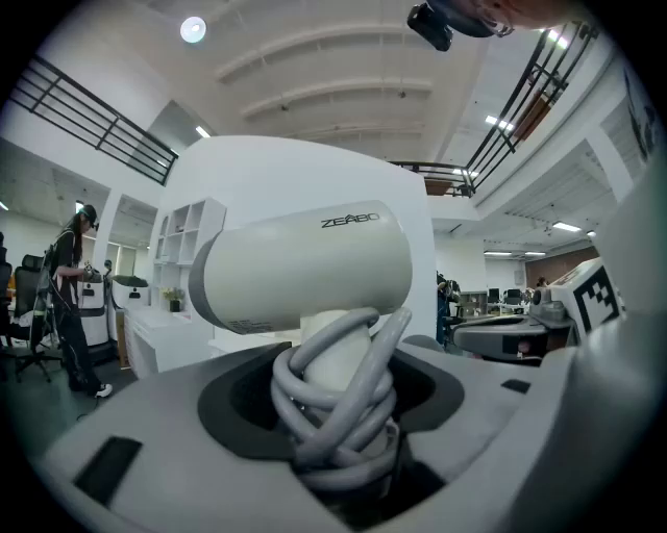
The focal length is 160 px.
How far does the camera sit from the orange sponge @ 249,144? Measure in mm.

orange sponge not visible

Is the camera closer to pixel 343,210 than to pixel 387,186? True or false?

true

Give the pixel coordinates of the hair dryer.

303,274

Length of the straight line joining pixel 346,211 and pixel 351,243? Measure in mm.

23

